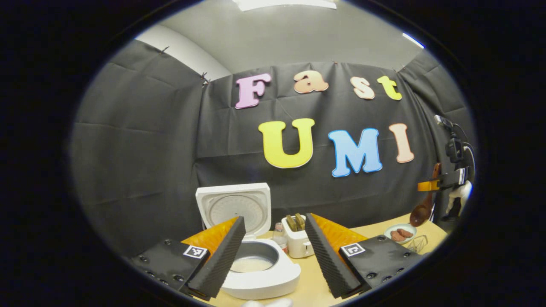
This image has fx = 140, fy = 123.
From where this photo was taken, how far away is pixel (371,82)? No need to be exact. 29 in
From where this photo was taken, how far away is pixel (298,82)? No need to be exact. 35 in
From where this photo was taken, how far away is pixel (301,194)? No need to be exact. 31 in
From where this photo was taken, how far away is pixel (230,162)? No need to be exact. 35 in
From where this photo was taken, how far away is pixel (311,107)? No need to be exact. 33 in
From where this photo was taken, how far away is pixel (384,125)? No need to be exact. 27 in
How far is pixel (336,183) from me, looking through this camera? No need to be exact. 30 in
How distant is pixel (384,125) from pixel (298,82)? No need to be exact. 29 in
